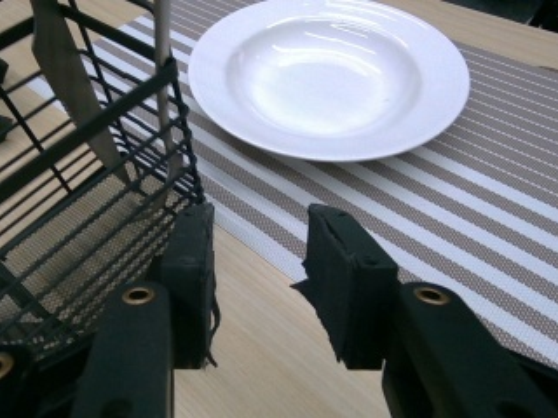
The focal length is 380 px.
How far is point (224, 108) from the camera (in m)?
0.274
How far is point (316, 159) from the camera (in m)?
0.235
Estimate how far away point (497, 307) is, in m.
0.211
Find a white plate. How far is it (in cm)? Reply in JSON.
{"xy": [328, 74], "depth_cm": 33.0}
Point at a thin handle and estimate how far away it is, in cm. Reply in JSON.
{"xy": [161, 70], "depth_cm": 13.8}
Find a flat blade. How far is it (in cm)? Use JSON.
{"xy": [68, 79], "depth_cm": 18.6}
